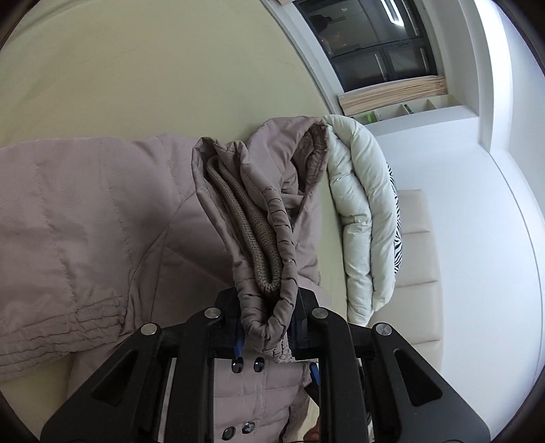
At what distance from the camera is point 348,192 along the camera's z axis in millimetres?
776

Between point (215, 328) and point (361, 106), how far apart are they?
3.200 meters

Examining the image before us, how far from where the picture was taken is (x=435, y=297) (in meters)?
1.184

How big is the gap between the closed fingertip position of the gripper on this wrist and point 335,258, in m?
0.608

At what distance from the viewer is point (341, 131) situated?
797 millimetres

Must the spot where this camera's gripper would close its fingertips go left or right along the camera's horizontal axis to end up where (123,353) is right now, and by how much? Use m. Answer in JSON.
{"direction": "left", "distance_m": 0.046}

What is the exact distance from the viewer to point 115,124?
14.9 cm

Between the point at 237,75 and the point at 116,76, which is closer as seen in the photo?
the point at 116,76

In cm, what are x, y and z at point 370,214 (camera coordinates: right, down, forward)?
(42.7, -3.7, 78.3)

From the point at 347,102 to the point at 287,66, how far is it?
240.8cm

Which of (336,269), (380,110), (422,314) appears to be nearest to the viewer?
(336,269)

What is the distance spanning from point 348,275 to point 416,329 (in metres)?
1.046

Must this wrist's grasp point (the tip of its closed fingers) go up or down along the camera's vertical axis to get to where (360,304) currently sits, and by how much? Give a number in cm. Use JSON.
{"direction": "down", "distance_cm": 30.9}

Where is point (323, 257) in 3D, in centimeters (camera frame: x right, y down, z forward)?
(16.0, 9.5, 57.0)

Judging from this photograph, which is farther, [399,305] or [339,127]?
[399,305]

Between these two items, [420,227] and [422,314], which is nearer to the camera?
[422,314]

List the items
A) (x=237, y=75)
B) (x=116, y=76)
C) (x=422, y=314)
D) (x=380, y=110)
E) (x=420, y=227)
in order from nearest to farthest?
(x=116, y=76), (x=237, y=75), (x=422, y=314), (x=420, y=227), (x=380, y=110)

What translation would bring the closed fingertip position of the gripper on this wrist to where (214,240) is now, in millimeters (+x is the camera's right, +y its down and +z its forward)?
(-41, -21, 36)

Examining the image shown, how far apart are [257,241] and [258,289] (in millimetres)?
20

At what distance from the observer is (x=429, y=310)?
3.793ft

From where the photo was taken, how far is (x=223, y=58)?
1.009 ft

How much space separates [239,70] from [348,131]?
23.17 inches

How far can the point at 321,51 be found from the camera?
1855 millimetres

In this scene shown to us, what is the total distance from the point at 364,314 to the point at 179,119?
93.0 cm

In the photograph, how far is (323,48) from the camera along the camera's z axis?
1938 mm

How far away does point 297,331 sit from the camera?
6.9 cm

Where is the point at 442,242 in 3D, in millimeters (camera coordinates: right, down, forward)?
(1645, 176, 1450)
